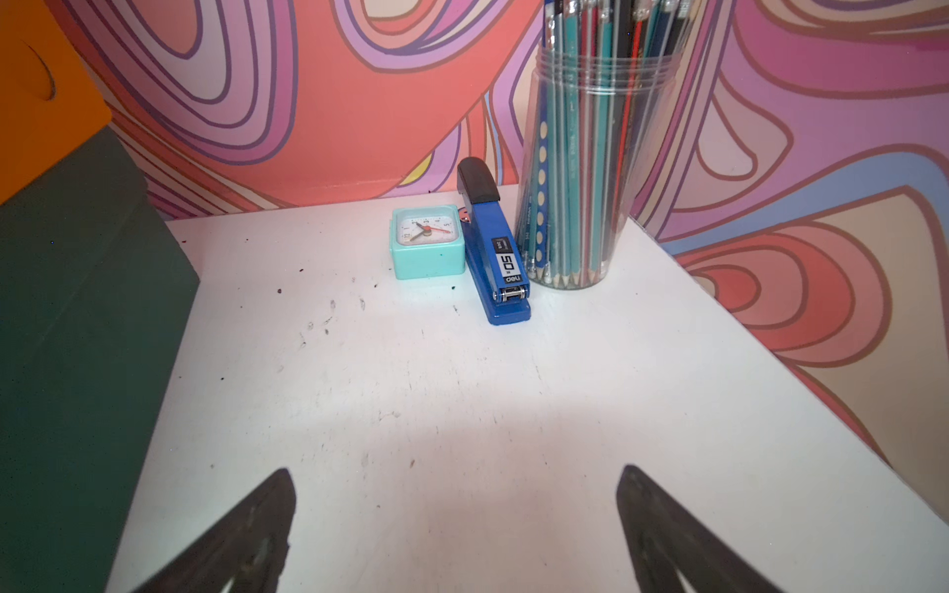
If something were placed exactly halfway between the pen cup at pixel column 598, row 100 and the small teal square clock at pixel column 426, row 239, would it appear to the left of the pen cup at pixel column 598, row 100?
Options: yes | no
yes
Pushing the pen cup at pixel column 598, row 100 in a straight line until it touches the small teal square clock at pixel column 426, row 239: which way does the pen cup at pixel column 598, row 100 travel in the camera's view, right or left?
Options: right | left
left
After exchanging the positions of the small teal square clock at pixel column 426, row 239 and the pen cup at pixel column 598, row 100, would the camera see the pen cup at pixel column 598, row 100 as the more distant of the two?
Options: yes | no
yes
